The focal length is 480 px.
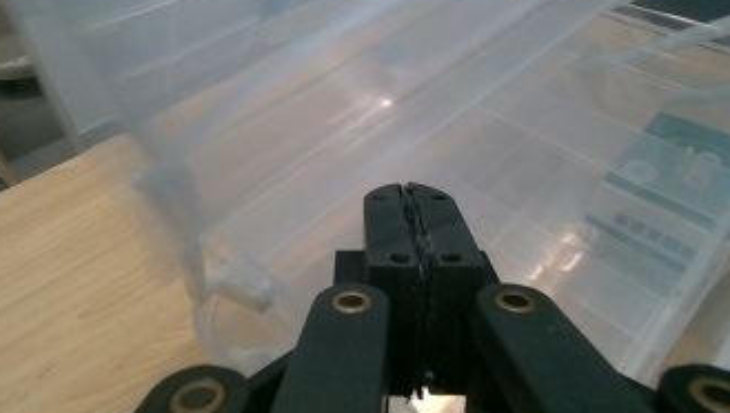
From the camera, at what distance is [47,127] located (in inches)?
60.00

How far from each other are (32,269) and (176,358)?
15.4 centimetres

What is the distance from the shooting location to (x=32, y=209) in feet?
1.339

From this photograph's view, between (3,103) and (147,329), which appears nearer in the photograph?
(147,329)

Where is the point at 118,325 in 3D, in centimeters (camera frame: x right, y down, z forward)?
(-16.9, 8.2, 32.7)

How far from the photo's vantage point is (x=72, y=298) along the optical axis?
34.4 centimetres

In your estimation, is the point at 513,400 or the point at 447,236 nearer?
the point at 513,400

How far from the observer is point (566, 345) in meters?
0.063

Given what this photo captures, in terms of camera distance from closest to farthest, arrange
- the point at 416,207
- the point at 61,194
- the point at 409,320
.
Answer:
the point at 409,320
the point at 416,207
the point at 61,194

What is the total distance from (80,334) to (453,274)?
0.330 m

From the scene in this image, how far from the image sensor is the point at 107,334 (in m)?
0.323

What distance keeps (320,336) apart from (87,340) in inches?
12.66

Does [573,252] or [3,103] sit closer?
[573,252]

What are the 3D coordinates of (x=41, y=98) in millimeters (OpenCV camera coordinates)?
(-1132, -376, 1638)

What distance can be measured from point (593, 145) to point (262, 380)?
0.404 m

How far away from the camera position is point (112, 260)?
0.365m

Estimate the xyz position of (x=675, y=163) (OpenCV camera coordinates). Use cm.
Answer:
(25.0, -3.5, 39.0)

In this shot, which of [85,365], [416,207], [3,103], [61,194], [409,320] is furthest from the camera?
[3,103]

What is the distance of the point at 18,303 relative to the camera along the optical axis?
0.344 m

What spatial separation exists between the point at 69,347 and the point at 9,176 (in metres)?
1.277

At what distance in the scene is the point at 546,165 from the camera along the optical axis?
39.3cm

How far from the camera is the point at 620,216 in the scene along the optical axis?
1.174 feet

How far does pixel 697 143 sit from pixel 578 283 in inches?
7.44
